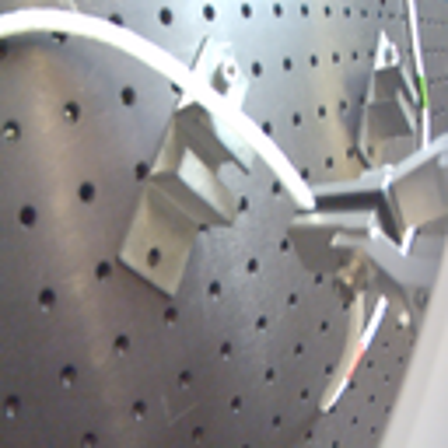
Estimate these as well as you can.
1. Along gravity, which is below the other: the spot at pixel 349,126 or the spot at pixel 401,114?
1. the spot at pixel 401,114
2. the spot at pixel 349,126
2.
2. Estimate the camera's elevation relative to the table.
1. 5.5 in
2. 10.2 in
1.
